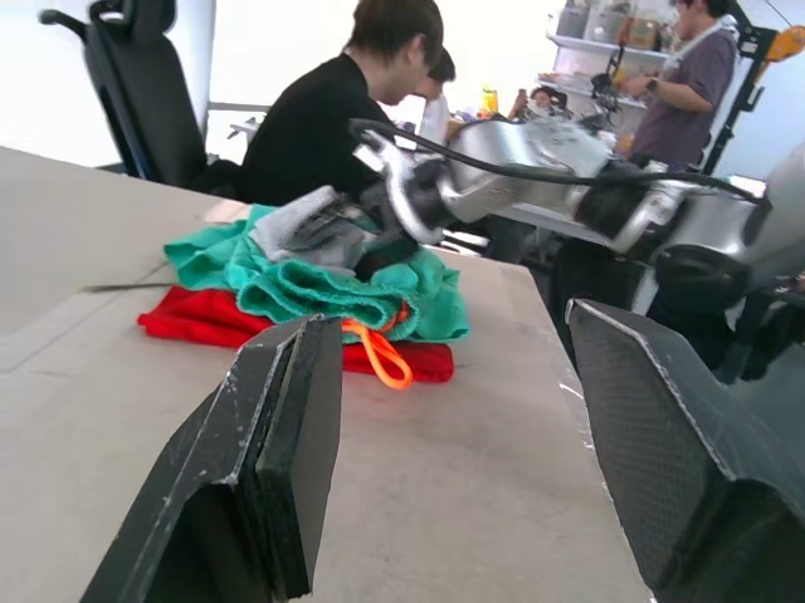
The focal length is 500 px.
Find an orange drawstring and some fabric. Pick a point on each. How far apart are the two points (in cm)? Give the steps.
Orange drawstring: at (375, 344), depth ≈ 34.1 cm
Fabric: at (216, 258), depth ≈ 41.9 cm
Difference across the image ≈ 15.3 cm
Depth difference = 41.9 - 34.1 = 7.8 cm
Total distance = sqrt(difference across the image^2 + depth difference^2) = sqrt(15.3^2 + 7.8^2) = 17.2 cm
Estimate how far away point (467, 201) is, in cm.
36.1
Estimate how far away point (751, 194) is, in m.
0.324
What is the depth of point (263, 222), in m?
0.397
